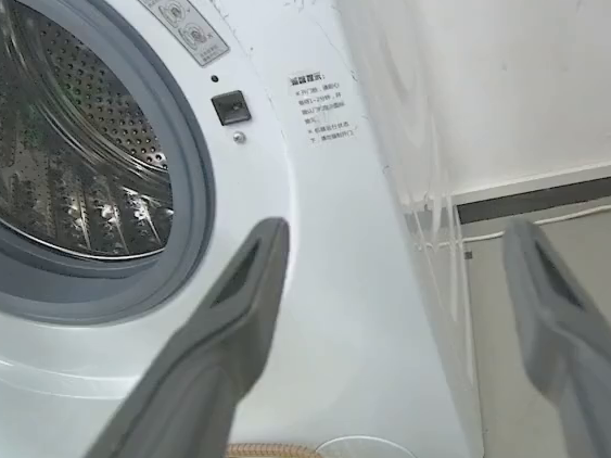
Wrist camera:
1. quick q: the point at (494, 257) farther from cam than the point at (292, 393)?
yes
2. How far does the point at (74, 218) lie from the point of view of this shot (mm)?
607 mm or so.
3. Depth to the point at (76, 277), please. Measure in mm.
About 577 mm.
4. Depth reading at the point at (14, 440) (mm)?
The depth is 640 mm.
